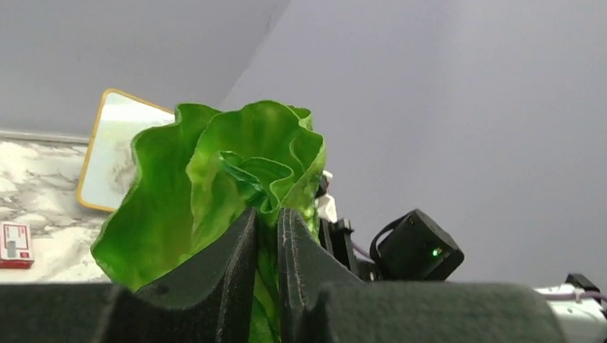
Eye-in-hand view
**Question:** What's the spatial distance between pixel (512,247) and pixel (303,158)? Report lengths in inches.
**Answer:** Around 28.9 in.

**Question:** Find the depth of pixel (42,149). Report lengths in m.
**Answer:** Close to 0.693 m.

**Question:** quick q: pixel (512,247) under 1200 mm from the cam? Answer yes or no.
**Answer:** yes

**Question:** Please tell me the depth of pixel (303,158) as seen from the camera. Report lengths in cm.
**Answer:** The depth is 15.5 cm.

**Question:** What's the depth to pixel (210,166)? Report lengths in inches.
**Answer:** Somewhere near 5.9 in.

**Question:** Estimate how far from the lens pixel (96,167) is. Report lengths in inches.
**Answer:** The camera is 24.9 in from pixel (96,167).

